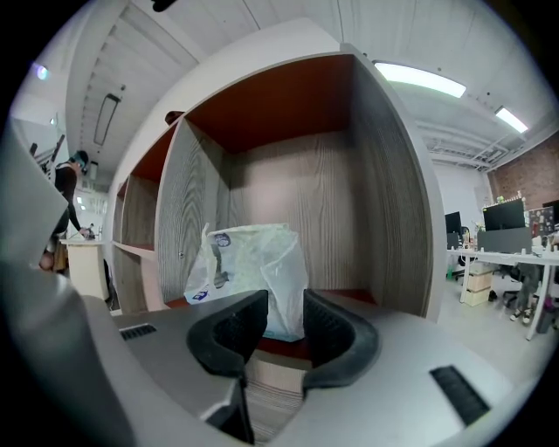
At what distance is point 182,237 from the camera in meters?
0.157

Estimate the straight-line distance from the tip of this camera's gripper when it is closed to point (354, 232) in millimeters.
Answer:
139

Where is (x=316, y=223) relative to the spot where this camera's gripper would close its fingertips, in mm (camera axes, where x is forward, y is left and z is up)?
(89, -61, 55)

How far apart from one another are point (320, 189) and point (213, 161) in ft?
0.650

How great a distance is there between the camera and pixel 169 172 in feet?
0.449

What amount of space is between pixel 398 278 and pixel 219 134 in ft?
1.043

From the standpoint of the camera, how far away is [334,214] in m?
0.187

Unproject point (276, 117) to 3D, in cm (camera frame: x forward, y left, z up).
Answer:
(17.4, 0.7, 16.8)

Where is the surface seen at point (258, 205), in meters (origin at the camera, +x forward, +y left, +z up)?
(0.231, 0.040, 0.033)

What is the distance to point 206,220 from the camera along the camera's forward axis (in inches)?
7.93

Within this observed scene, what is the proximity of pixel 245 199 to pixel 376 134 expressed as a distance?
8.63 inches

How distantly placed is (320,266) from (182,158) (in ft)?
0.854

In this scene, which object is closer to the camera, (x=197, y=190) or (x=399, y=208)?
(x=399, y=208)

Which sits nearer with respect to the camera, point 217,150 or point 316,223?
point 316,223

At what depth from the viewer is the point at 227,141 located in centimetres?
22.2

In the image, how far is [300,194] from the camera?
0.683 ft

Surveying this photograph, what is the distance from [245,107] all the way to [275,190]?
0.139 metres

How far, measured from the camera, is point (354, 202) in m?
0.179

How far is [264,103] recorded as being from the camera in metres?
0.147

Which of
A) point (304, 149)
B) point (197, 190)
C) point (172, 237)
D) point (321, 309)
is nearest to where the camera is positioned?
point (321, 309)

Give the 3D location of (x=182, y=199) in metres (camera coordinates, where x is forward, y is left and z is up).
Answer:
(0.158, 0.138, 0.035)

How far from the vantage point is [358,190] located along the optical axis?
178mm

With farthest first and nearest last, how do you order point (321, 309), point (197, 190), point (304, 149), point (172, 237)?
point (304, 149), point (197, 190), point (172, 237), point (321, 309)

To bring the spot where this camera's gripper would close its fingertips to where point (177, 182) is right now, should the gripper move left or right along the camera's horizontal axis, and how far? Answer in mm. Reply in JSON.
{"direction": "left", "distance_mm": 136}

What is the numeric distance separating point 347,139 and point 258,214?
0.203 metres

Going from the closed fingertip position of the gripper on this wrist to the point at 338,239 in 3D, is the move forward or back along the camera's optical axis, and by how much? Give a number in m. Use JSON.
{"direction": "forward", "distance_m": 0.076}

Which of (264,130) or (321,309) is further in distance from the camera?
(264,130)
